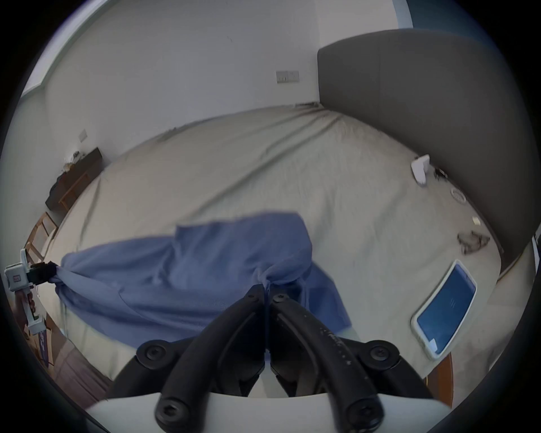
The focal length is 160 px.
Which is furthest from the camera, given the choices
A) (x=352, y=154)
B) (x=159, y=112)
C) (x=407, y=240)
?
(x=159, y=112)

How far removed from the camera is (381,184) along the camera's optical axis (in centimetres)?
28.6

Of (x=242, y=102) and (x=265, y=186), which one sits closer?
(x=265, y=186)

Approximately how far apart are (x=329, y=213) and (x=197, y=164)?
38.0cm

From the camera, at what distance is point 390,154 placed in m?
0.377

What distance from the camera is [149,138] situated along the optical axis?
3.357 ft

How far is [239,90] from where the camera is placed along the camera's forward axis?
1.005m

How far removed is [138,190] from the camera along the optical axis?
372mm

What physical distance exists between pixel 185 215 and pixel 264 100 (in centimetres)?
126.8

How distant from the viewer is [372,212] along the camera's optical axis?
0.237 m

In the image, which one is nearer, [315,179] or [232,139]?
[315,179]

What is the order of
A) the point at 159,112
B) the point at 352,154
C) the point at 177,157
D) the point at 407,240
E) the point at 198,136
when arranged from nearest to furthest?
the point at 407,240, the point at 352,154, the point at 177,157, the point at 198,136, the point at 159,112

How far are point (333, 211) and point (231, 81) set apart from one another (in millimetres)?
1320

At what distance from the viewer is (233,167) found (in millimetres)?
371

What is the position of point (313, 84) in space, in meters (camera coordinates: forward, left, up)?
(1.021, -0.362, 1.114)

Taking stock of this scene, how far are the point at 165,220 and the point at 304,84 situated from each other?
1.429 metres

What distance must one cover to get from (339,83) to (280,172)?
0.834 meters

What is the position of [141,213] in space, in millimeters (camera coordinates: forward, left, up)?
(290, 297, 7)

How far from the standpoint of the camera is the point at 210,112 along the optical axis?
1082mm

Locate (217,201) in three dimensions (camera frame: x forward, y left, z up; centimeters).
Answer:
(28.6, 9.8, 2.8)

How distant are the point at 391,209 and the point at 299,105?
1.085 m

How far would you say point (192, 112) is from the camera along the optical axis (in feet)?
3.423

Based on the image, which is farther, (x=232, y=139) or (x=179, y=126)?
(x=179, y=126)
